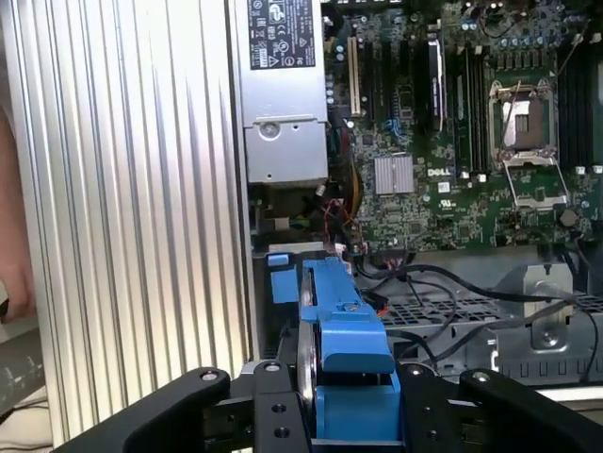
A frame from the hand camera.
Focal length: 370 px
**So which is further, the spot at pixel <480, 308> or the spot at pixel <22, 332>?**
spot at pixel <22, 332>

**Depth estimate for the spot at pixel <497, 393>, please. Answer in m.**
0.093

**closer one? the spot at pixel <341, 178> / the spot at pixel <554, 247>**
spot at pixel <341, 178>

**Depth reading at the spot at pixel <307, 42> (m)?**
0.284

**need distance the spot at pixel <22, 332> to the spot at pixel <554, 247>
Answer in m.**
0.717

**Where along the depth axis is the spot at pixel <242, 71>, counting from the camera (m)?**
0.284

